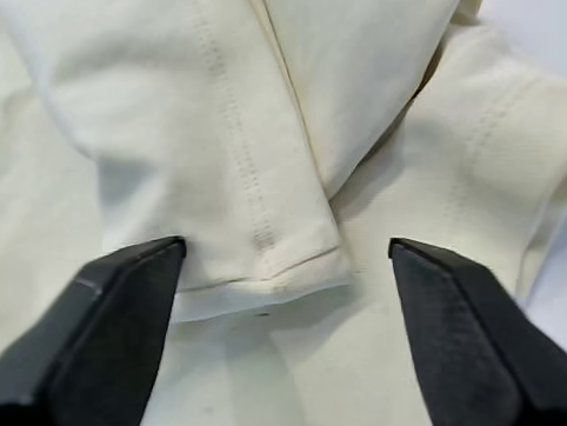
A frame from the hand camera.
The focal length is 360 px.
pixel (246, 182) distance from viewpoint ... 9.5 centimetres.
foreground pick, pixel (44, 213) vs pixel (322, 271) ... Pixel (322, 271).
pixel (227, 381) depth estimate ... 10.7 centimetres.
